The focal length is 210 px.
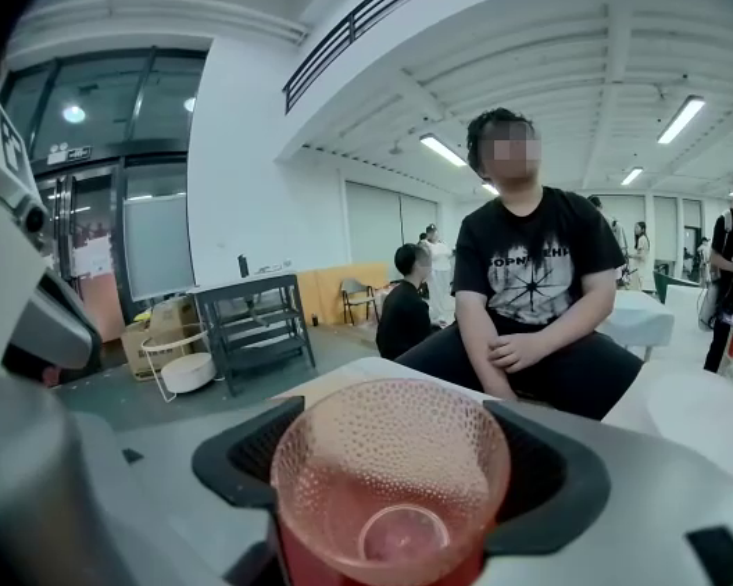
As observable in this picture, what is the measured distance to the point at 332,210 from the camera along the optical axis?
328.4 cm

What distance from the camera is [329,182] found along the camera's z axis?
125.34 inches

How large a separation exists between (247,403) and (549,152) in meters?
5.230

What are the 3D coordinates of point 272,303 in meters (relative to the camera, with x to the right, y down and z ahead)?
(-1.012, 0.110, 2.198)

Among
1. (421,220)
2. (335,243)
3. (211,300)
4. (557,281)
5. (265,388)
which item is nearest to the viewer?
(557,281)

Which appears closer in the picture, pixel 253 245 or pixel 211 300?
pixel 211 300

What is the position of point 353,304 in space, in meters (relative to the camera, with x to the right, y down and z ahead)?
(-0.205, 0.183, 3.221)

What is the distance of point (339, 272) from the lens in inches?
133.38

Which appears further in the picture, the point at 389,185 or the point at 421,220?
the point at 421,220

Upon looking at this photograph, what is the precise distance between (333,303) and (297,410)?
3.304 metres

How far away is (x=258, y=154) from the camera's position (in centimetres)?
246.1

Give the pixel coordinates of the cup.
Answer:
(392, 489)

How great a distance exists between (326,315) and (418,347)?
9.373ft

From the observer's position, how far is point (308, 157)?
2.892 metres

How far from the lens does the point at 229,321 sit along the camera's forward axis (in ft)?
5.748

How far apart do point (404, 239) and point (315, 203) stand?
2.114m

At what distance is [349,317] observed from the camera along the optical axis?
336.9 cm

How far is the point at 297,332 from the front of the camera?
1944mm
